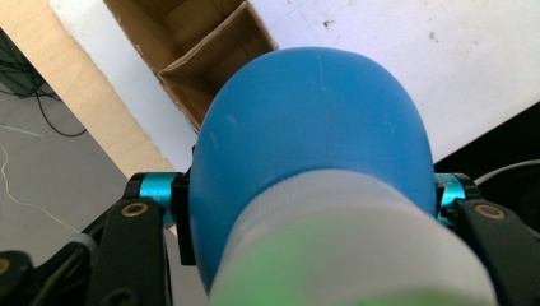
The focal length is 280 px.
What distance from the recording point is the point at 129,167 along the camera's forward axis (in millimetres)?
451

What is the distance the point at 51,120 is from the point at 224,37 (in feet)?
4.107

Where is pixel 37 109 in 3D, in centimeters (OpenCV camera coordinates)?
(-97.5, -18.5, 114.9)

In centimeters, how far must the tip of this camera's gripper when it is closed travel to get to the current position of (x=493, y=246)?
6.6

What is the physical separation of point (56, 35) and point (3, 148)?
3.839ft

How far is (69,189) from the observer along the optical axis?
1.219m

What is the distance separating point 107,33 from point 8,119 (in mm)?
1163

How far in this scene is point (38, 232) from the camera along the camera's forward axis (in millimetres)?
1271

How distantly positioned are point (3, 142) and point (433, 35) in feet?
5.271

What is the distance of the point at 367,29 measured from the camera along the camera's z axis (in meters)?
0.374

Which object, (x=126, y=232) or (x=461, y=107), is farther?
(x=461, y=107)

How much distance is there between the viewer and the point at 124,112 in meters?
0.429

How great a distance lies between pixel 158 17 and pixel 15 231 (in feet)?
4.855

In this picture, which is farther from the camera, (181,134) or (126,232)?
(181,134)

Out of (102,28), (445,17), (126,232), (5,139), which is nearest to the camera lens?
(126,232)

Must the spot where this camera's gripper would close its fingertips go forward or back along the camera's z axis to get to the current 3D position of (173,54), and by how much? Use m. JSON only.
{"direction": "forward", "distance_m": 0.215}

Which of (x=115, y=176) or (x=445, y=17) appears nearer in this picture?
(x=445, y=17)

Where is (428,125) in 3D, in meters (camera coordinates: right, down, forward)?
(0.230, -0.040, 0.399)

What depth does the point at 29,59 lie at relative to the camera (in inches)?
16.32

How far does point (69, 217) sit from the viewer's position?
124.8cm

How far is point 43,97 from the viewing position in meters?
1.131

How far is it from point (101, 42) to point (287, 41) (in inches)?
10.75

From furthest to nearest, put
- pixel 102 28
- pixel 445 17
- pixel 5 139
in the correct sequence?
pixel 5 139 → pixel 102 28 → pixel 445 17

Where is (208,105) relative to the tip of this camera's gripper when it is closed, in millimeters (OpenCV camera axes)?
(-81, -63, 205)

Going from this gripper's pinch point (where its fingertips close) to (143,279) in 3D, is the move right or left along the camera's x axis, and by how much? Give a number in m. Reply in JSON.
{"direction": "left", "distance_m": 0.038}

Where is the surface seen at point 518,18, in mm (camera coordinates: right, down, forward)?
(329, -178, 364)

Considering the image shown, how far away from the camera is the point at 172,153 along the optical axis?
438mm
